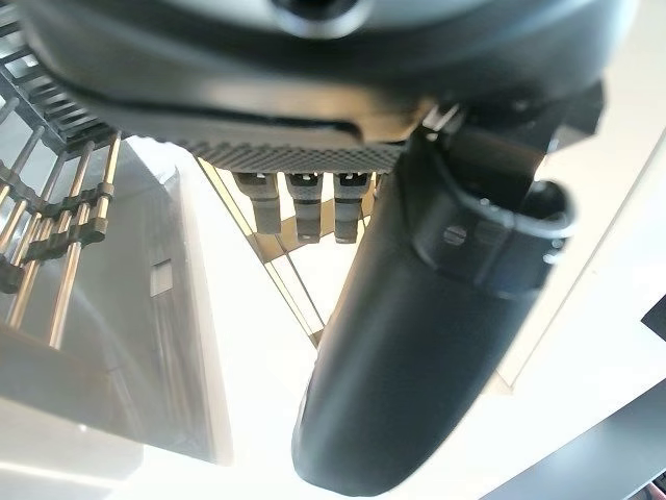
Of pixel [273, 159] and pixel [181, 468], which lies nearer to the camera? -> pixel [273, 159]
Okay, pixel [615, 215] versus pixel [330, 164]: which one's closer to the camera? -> pixel [330, 164]
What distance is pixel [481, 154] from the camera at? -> 53mm
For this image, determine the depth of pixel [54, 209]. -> 298mm
